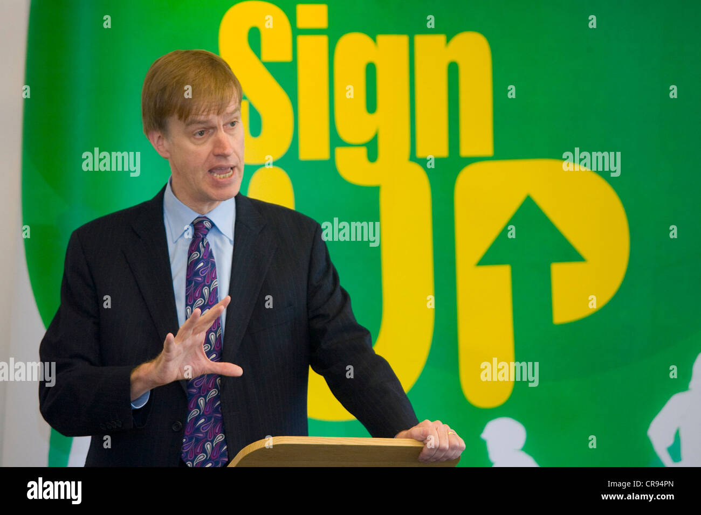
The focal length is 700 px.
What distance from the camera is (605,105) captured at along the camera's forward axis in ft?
11.6

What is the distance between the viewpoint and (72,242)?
229cm

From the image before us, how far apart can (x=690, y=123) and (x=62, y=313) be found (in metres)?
3.10

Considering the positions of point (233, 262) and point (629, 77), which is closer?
point (233, 262)

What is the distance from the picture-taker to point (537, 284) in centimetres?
350

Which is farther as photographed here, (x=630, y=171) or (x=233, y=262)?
(x=630, y=171)

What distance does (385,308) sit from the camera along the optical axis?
345cm

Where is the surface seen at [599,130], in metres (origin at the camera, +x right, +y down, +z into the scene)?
(1.26, -0.65, 3.53)

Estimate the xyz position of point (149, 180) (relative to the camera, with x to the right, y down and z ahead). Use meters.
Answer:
(-0.98, -0.37, 3.38)

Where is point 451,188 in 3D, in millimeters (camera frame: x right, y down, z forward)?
(505, -346, 3479)

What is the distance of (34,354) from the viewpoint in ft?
10.9

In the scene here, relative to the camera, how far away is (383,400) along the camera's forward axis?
208cm

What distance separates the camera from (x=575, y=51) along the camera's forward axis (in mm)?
3520

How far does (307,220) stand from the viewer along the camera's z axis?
7.89ft

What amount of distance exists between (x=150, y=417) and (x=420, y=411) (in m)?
1.69

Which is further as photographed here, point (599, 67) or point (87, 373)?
point (599, 67)

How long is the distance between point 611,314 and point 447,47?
1.57 meters

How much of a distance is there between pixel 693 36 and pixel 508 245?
1.44 m

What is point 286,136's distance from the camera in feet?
11.3

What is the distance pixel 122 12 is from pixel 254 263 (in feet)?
6.00

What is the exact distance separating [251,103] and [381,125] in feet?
2.13
